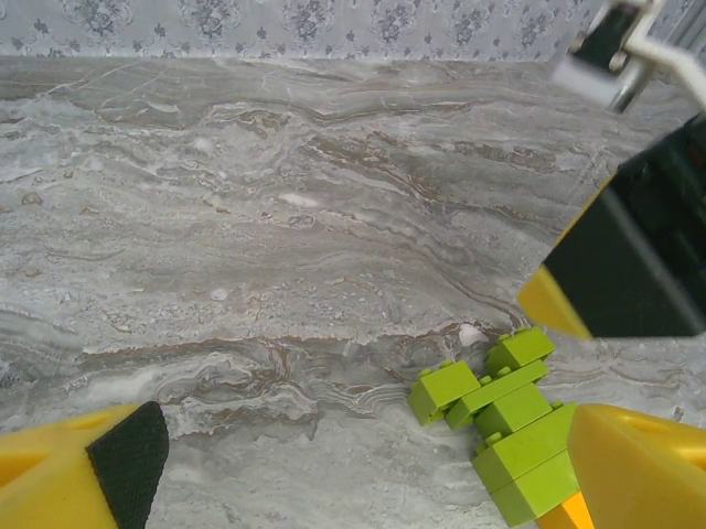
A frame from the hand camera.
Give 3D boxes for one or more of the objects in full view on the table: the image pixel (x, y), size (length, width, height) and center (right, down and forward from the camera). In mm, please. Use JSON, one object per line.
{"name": "green toy block structure", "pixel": [434, 392], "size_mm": [34, 24, 33], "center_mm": [51, 78, 258]}
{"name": "green toy block structure", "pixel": [462, 413], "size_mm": [65, 15, 33], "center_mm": [85, 81, 263]}
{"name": "green toy block structure", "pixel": [525, 405], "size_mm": [37, 19, 32], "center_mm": [92, 92, 255]}

